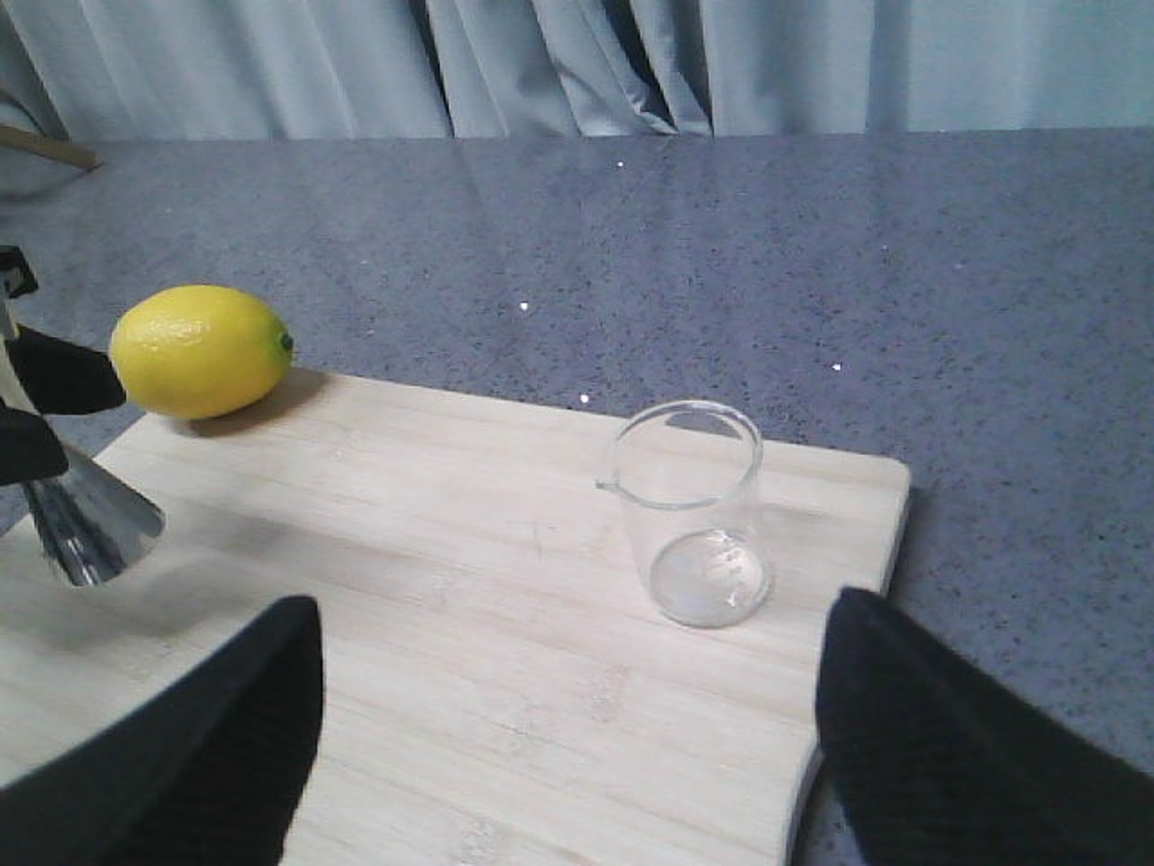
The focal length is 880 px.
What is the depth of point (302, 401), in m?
0.447
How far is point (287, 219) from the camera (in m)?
0.684
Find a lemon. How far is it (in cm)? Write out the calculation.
Location: (199, 350)
Endpoints: (170, 288), (230, 409)
Size in the image = sqrt((230 - 170)^2 + (409 - 288)^2) = 135 px
Real size ≈ 6.5 cm
Depth = focal length * real size / size in the image = 880 * 6.5 / 135 = 42.4 cm
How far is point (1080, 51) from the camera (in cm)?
52.3
